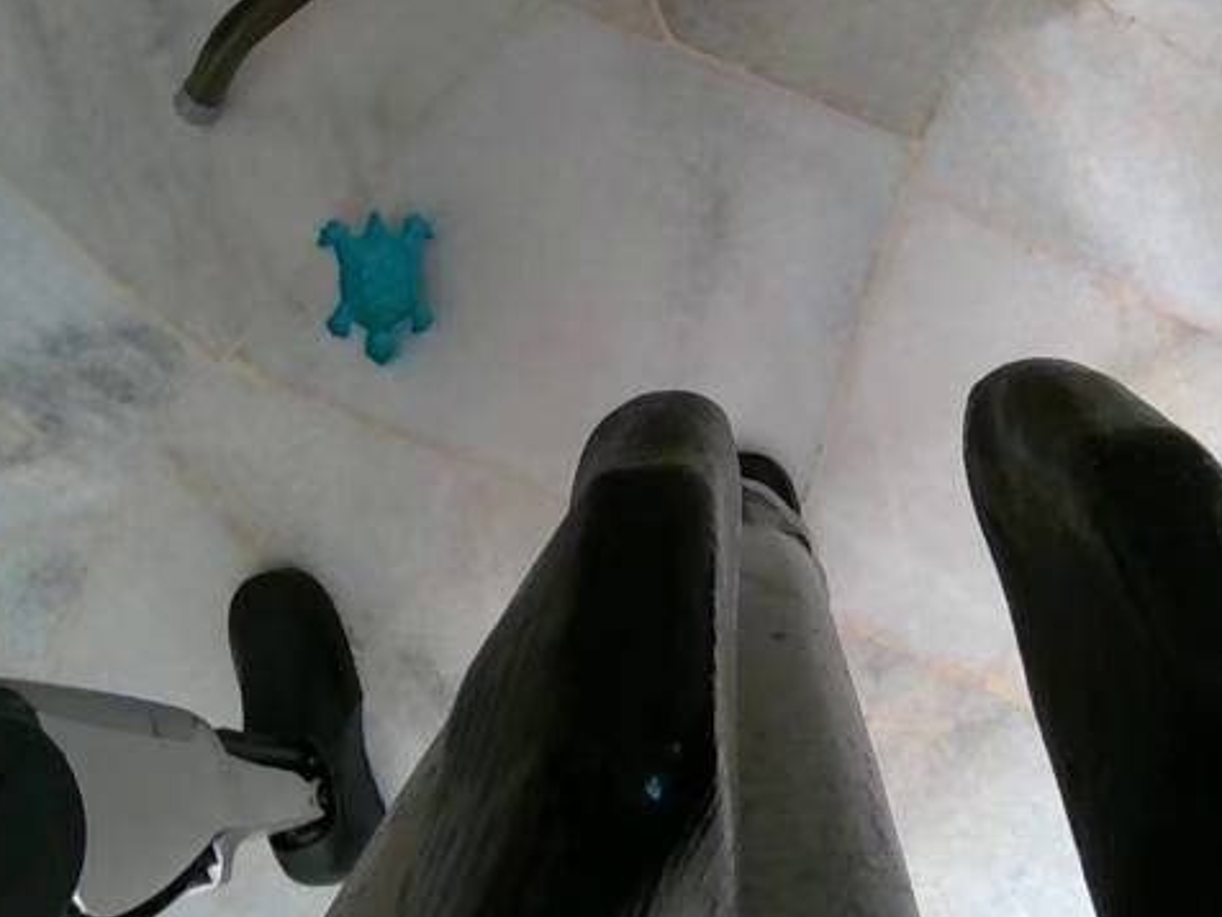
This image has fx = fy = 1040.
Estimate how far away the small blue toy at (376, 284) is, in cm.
63.6
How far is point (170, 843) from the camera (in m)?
0.420
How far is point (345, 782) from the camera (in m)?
0.621
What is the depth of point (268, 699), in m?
0.620
